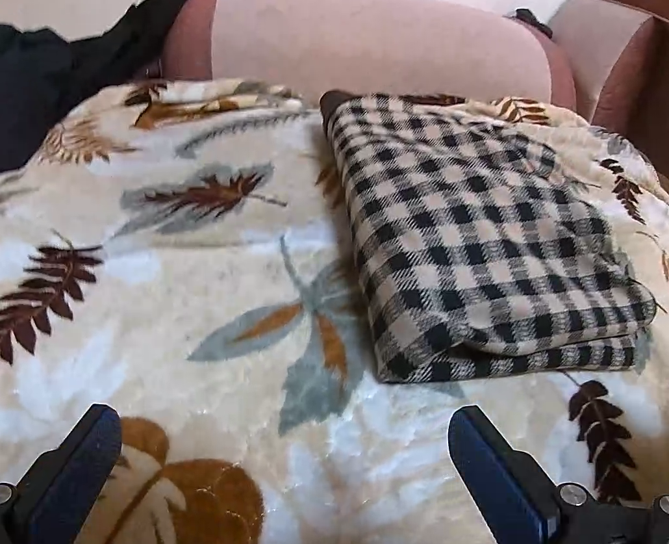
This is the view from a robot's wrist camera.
The front-to-back separation from the surface at 199,42 back to the surface at 529,20 is 0.195 metres.
Relative to the camera, the surface at 193,126 sits at a depth of 0.492 metres.
Between the surface at 19,387 and the surface at 254,163, the one more in the foreground is the surface at 19,387.
Between the surface at 254,163 and the surface at 199,42, the distance is 0.339 metres.
The depth of the surface at 260,476 is 0.164 metres.
The distance from the camera to the surface at 449,119 is 0.379 metres.
The 3D distance between the surface at 260,476 and the surface at 449,119 comes to 0.363 metres.
The distance from the surface at 19,387 to the surface at 529,20 is 1.133 metres.
